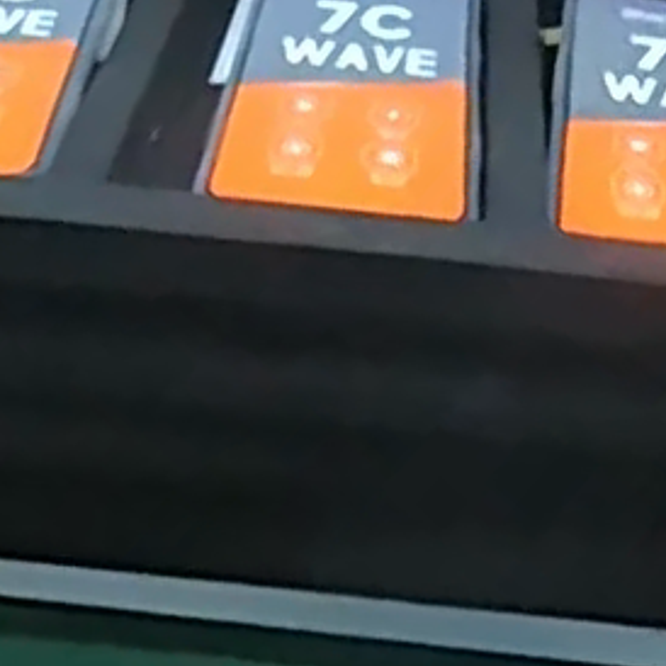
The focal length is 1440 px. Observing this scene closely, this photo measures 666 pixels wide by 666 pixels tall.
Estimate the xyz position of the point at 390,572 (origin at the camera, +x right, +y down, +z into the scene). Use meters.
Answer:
(0.018, 0.074, 0.449)

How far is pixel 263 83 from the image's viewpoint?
438mm

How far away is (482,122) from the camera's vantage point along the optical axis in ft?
1.394

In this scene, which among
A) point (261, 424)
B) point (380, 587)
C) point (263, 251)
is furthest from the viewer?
point (380, 587)

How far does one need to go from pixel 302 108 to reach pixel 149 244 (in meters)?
0.093

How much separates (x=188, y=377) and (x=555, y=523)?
0.117 meters

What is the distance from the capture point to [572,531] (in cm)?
42.5

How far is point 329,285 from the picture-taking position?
14.43 inches

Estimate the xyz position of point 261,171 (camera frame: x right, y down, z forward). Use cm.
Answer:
(-2.0, -4.5, 40.0)

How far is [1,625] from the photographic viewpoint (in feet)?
1.567

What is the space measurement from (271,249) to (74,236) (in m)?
0.049

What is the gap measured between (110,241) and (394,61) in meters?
0.143

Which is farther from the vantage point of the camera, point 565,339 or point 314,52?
point 314,52

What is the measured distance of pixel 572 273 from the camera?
1.192 ft

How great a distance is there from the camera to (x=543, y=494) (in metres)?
0.412

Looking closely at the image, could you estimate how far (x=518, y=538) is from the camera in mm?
433

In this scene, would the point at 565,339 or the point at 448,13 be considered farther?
the point at 448,13

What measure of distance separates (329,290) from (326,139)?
69mm

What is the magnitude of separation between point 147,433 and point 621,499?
0.136 metres

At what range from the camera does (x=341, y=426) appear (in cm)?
40.0

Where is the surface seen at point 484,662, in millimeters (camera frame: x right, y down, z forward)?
(50, 107, 474)

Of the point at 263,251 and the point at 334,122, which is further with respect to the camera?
the point at 334,122

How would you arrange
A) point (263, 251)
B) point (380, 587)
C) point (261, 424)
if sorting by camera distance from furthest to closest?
point (380, 587), point (261, 424), point (263, 251)
